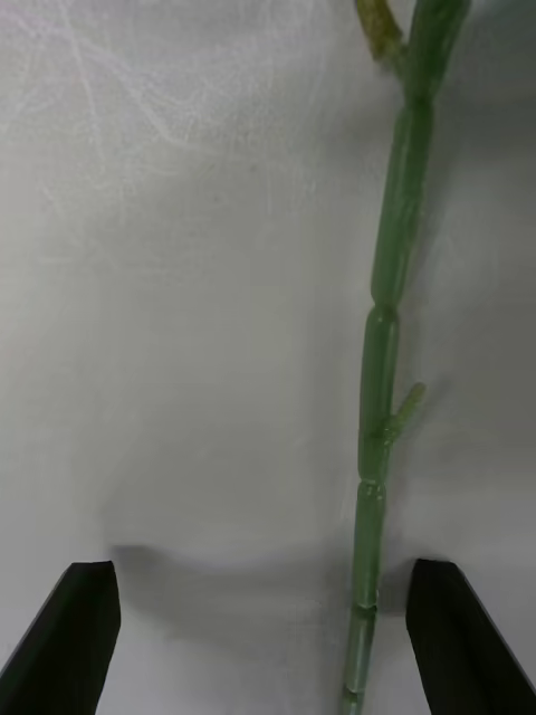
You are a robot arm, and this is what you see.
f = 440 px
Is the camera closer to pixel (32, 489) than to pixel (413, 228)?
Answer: No.
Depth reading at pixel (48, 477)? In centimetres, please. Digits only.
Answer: 10.4
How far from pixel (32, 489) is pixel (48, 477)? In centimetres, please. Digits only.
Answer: 0.6
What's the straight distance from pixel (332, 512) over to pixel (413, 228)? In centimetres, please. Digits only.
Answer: 6.3
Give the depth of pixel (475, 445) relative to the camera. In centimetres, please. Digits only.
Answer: 8.9
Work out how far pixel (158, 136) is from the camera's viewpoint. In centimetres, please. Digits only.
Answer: 7.5
